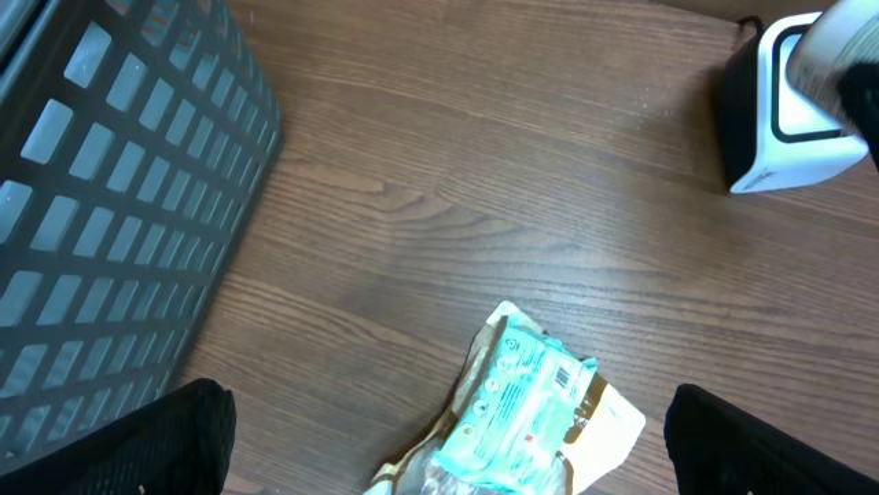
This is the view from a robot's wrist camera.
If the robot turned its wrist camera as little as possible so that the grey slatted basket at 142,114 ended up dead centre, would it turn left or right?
Left.
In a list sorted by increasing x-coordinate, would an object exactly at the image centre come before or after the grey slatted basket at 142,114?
After.
